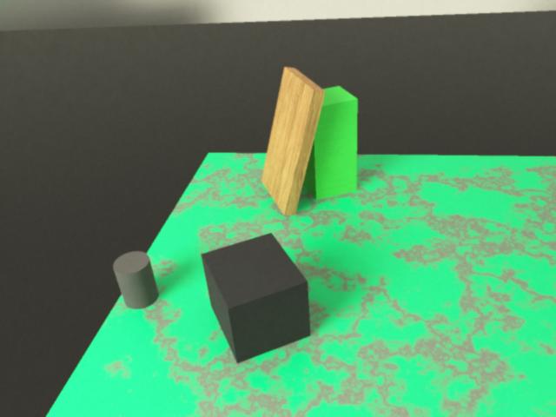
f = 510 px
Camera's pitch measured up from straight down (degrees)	57
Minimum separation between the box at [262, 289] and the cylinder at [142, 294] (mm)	69
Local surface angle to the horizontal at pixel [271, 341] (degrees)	90
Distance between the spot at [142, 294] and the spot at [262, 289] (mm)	170
